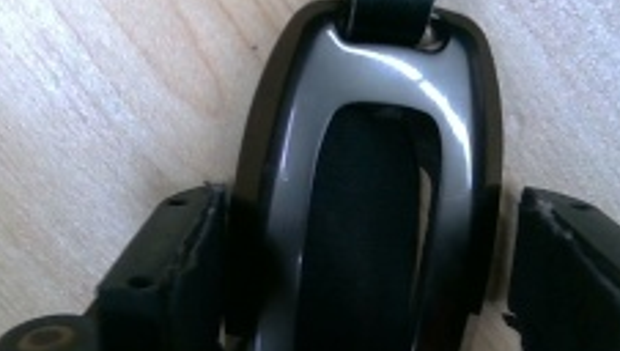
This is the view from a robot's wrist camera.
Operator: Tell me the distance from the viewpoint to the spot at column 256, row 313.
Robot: 3in
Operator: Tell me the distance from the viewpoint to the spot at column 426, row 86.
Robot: 3in
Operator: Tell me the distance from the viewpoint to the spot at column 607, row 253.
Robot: 3in
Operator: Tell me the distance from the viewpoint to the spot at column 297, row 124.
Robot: 3in
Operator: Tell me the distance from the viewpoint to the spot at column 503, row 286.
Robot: 4in
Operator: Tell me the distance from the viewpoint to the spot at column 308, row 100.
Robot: 3in
